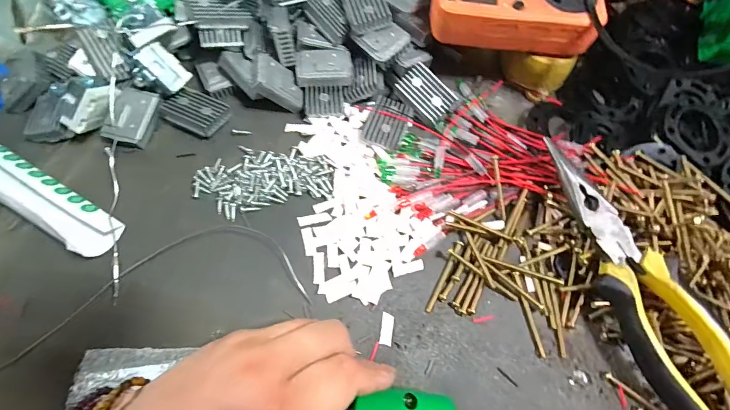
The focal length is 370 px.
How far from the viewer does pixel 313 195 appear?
0.924 feet

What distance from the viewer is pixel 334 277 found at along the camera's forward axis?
9.93 inches

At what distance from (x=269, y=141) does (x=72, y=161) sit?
14.5 cm

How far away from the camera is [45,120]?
0.289m

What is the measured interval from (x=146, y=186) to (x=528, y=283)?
287 millimetres

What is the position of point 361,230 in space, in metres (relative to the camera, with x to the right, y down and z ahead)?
(-0.003, 0.019, 0.269)

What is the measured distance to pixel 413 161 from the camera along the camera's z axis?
0.283 metres

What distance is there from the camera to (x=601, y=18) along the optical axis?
0.898 ft

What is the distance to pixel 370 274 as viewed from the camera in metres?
0.254

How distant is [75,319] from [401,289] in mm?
207

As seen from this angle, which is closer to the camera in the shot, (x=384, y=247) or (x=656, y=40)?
(x=384, y=247)

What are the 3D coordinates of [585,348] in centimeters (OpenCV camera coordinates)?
(14.5, 9.4, 24.1)

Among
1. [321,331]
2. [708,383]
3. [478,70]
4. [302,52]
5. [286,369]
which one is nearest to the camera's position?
[286,369]

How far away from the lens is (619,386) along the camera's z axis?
0.227 metres

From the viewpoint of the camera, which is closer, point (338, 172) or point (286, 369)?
point (286, 369)

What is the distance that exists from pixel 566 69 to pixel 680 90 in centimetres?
9.4

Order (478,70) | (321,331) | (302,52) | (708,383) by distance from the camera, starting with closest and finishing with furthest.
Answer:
(321,331)
(708,383)
(302,52)
(478,70)

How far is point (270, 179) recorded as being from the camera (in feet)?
0.918

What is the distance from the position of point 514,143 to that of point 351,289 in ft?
0.575

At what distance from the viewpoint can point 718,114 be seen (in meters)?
0.302

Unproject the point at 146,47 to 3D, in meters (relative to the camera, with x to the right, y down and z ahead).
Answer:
(-0.166, -0.120, 0.278)

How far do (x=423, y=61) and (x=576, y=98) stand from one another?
5.45 inches

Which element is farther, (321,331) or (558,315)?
(558,315)
